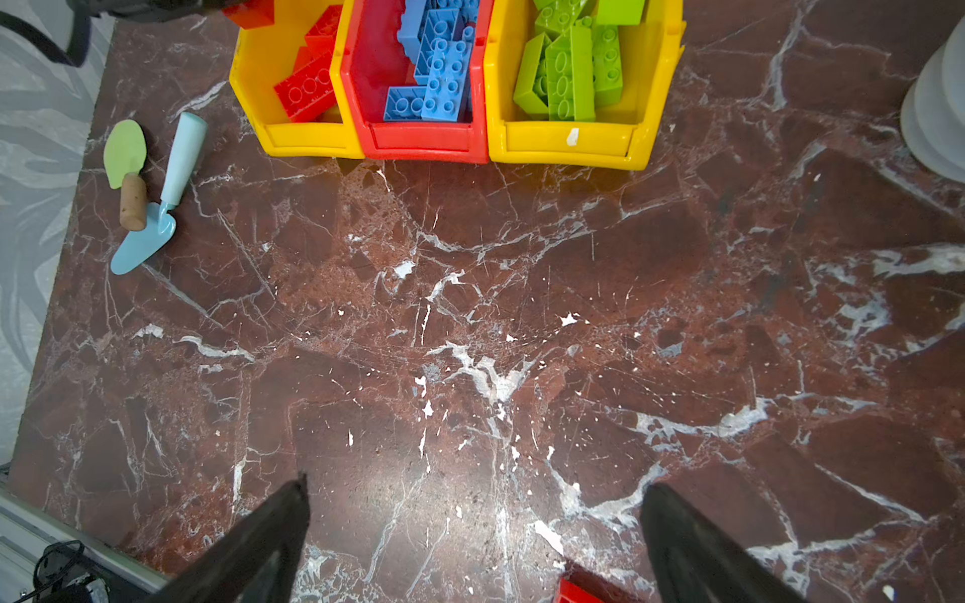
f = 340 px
Input: In the camera's picture, would you move the gripper up or down to point at the blue lego at (407, 97)?
Output: up
Input: Exercise: find the lateral displacement from the fingertips to the blue lego at (407, 97). (in centimeters)
Output: left: 6.2 cm
Input: Along the direction of approach, how far does the blue lego at (407, 97) lie ahead of the tips? (in centimeters)
Output: around 30.5 cm
